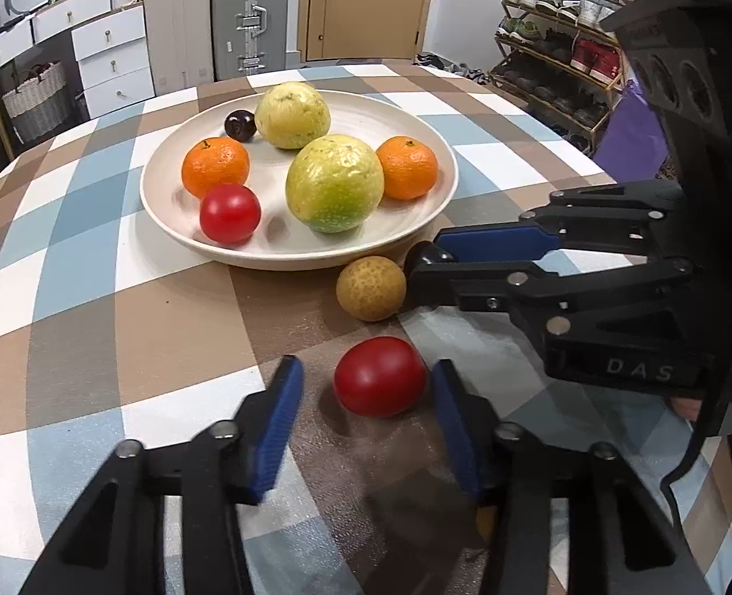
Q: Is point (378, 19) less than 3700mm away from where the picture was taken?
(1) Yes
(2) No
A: 1
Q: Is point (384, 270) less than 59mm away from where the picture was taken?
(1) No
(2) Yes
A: 1
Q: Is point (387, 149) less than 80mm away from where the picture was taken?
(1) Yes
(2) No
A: 2
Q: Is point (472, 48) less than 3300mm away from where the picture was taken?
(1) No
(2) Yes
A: 2
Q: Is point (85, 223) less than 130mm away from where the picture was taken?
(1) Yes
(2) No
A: 2
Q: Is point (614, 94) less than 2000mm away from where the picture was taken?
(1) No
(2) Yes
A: 2
